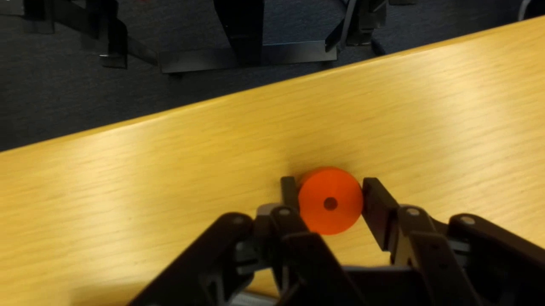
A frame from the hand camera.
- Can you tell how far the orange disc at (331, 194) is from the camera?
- Somewhere near 6.4 in.
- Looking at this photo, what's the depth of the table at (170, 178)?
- It's about 7.0 in away.
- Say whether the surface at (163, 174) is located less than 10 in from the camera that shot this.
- Yes
